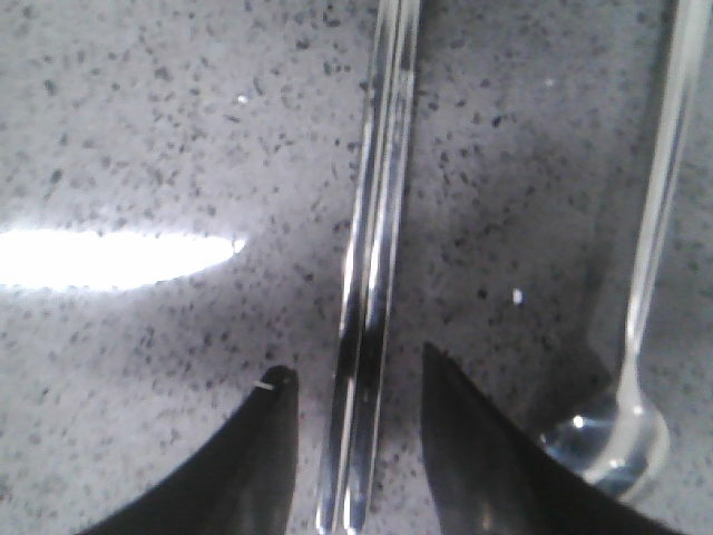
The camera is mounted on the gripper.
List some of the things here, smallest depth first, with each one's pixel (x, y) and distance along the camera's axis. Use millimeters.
- metal chopstick: [383, 252]; 132 mm
- metal chopstick: [332, 472]; 142 mm
- metal spoon: [618, 441]; 145 mm

